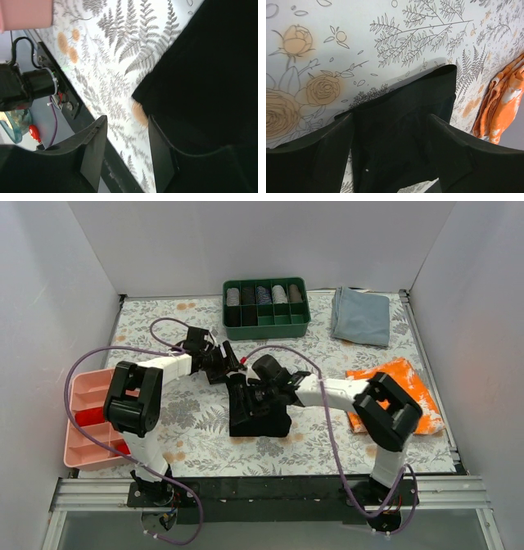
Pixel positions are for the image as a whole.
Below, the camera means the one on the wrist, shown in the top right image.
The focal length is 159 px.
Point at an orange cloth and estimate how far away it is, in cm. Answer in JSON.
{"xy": [500, 104], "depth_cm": 38.9}
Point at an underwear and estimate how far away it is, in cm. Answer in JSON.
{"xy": [403, 108], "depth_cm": 17.8}
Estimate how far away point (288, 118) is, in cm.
11.7
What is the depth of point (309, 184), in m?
0.073
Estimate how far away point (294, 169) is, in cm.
6.0
